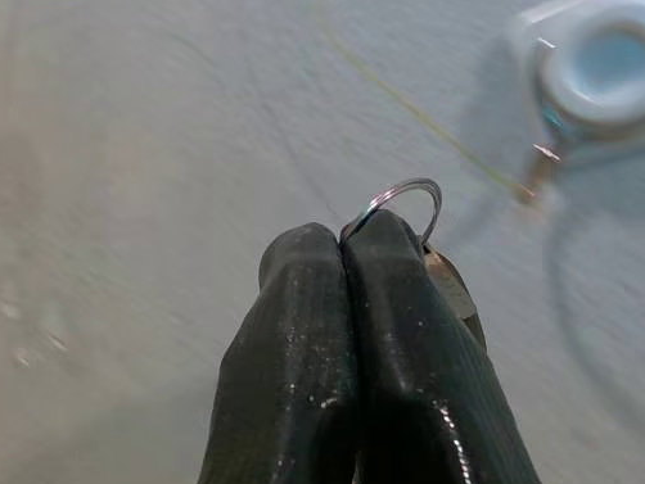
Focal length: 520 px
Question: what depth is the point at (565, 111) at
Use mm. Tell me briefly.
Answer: Somewhere near 136 millimetres.

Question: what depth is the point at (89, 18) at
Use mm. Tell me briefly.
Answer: Somewhere near 234 millimetres.

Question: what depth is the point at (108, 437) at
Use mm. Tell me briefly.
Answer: Somewhere near 239 millimetres.

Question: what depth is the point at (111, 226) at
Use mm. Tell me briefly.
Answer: Somewhere near 232 millimetres.

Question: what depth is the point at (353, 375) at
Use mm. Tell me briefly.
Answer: Somewhere near 63 millimetres.

